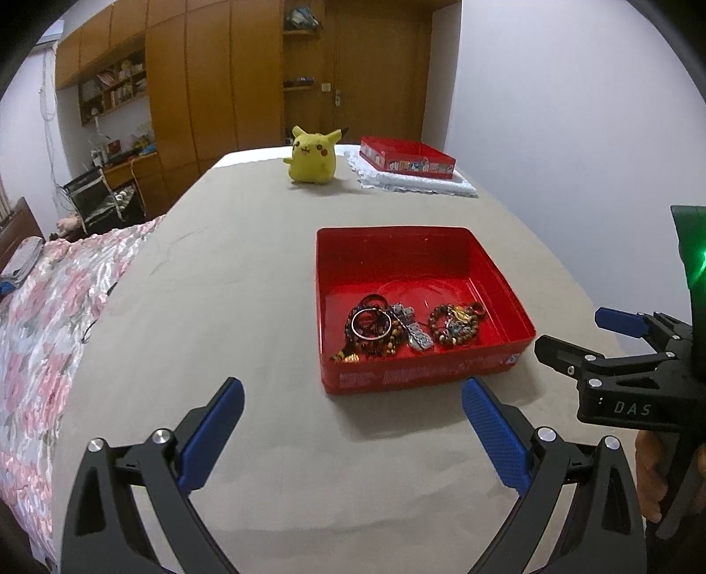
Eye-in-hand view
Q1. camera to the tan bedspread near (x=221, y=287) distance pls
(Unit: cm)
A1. 38.8

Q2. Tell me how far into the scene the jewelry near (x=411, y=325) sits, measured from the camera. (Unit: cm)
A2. 34.1

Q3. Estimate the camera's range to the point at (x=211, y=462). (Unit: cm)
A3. 7.3

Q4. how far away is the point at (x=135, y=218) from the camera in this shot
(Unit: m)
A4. 1.722

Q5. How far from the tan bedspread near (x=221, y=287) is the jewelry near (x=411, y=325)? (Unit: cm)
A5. 28.8

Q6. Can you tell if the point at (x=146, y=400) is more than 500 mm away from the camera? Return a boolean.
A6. false

